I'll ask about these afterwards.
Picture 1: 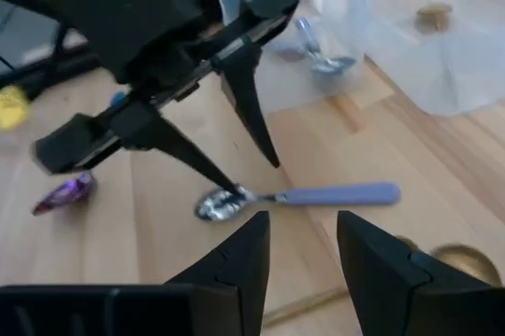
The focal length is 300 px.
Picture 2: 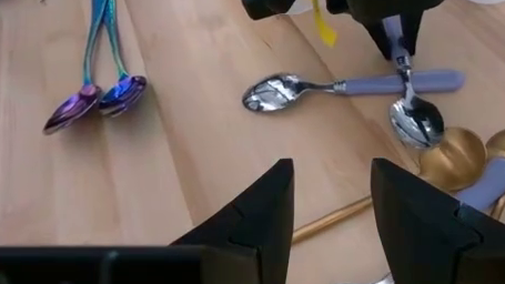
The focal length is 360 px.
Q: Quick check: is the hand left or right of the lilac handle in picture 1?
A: Left.
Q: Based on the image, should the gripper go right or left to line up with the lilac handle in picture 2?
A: Right.
